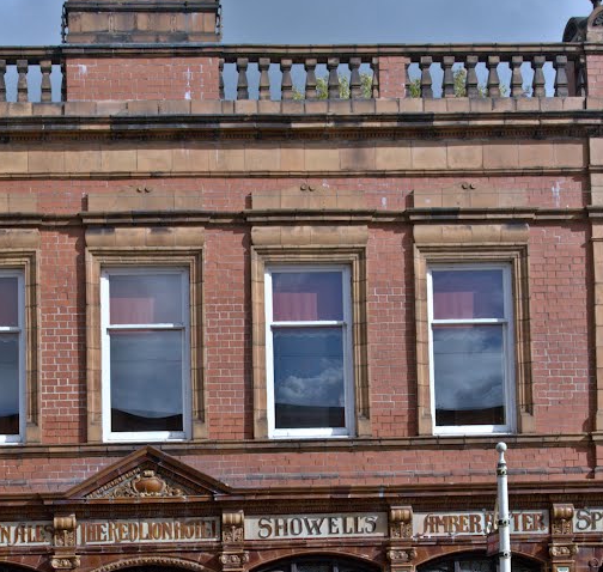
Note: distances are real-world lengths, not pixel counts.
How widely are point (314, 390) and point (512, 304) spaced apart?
2863 mm

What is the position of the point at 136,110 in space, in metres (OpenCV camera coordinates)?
(-2.17, -2.31, 19.17)

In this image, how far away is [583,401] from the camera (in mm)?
19137

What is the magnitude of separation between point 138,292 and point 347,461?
3520 mm

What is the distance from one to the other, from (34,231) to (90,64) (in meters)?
2.45

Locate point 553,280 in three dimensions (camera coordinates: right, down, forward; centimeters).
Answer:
(330, -6, 1937)

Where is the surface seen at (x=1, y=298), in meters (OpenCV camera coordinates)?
(-3.92, 0.16, 18.79)

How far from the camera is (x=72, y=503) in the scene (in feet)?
58.6

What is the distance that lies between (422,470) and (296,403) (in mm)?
1852

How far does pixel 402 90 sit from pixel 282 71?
5.39 ft

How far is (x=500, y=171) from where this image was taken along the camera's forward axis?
19586 mm

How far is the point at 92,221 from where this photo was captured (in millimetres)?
18746

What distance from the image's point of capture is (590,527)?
18711 millimetres

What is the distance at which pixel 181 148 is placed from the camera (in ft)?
63.1

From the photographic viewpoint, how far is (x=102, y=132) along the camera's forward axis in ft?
62.5

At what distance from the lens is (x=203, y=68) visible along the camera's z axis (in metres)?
19.6

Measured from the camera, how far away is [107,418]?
18.6 m

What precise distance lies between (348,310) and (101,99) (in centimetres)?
432
